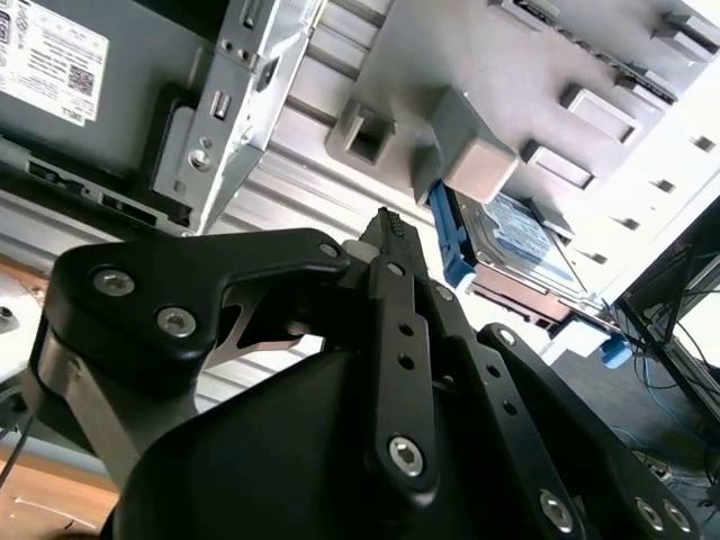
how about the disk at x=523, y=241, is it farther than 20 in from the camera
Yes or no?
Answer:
no
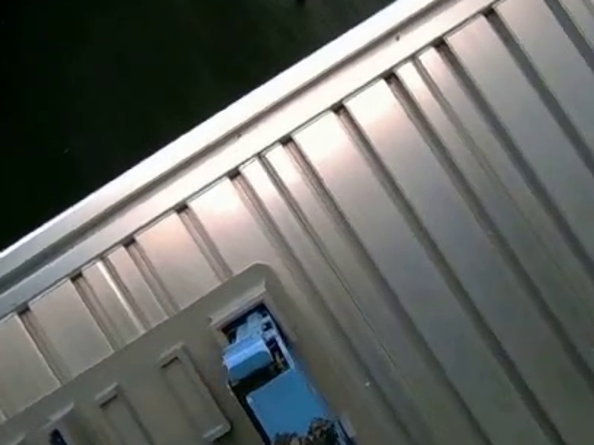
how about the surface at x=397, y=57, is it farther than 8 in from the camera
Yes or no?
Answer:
yes
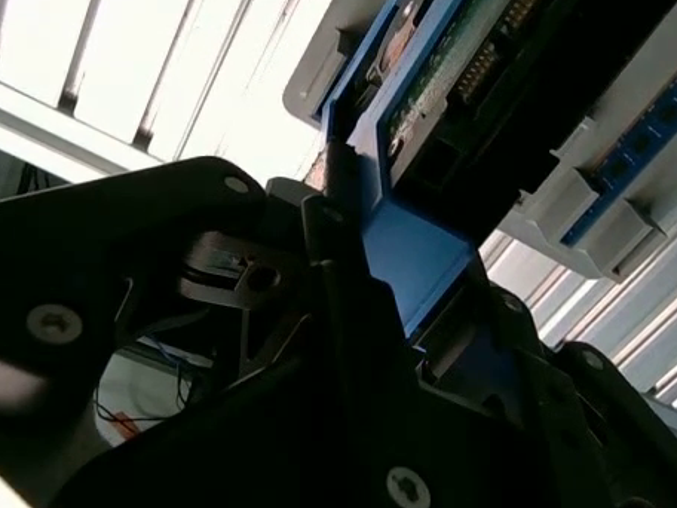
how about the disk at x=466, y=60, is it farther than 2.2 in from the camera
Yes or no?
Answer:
yes
